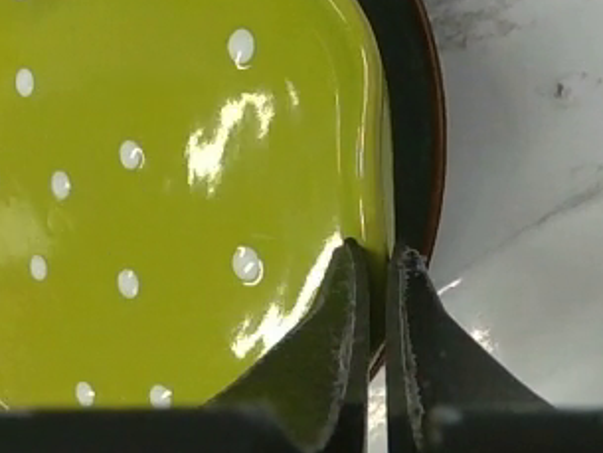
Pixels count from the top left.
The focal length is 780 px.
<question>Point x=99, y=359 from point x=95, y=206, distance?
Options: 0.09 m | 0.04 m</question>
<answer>0.04 m</answer>
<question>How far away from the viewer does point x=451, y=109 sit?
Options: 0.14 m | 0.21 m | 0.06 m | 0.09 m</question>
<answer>0.21 m</answer>
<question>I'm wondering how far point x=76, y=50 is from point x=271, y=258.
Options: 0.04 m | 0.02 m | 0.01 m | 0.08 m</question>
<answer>0.08 m</answer>
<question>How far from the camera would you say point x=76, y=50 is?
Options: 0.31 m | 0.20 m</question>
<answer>0.20 m</answer>
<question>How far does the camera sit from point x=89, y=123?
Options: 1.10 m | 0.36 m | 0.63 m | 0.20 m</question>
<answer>0.20 m</answer>
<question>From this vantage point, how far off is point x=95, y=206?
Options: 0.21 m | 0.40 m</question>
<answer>0.21 m</answer>
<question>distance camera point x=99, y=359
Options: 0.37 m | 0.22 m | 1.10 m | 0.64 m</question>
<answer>0.22 m</answer>
